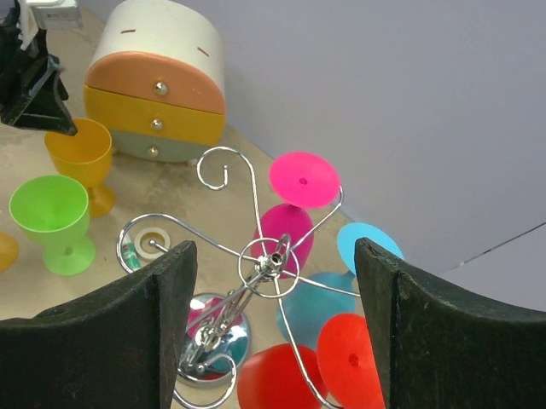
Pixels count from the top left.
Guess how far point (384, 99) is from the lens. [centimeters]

That's 60.8 cm.

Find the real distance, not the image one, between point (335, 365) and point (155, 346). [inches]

It's about 7.5 in.

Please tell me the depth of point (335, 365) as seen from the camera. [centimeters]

The camera is 25.3 cm from point (335, 365).

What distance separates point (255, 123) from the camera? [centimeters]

Maybe 80.0 cm.

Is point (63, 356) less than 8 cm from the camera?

yes

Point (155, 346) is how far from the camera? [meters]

Approximately 0.097 m.

